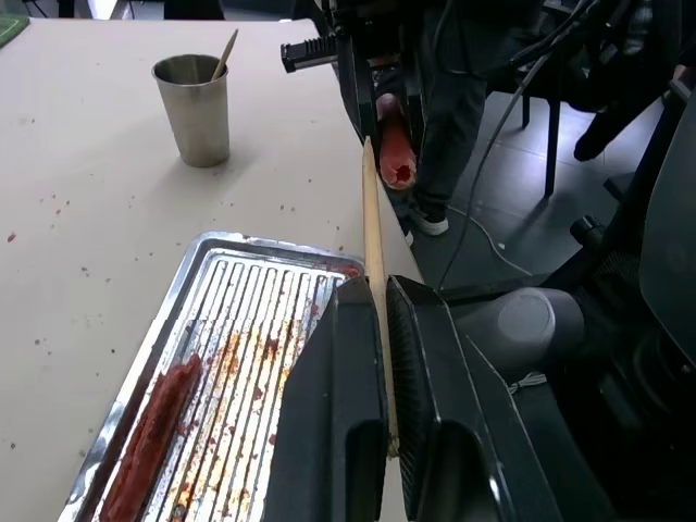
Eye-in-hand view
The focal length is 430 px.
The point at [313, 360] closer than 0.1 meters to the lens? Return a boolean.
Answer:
true
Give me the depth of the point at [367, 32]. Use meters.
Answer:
approximately 0.201 meters
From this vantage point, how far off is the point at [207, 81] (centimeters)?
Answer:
approximately 39.4 centimeters
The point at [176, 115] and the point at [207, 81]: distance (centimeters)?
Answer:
approximately 4.6 centimeters
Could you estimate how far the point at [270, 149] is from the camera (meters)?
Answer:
approximately 0.444 meters
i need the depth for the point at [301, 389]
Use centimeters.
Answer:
approximately 6.5 centimeters
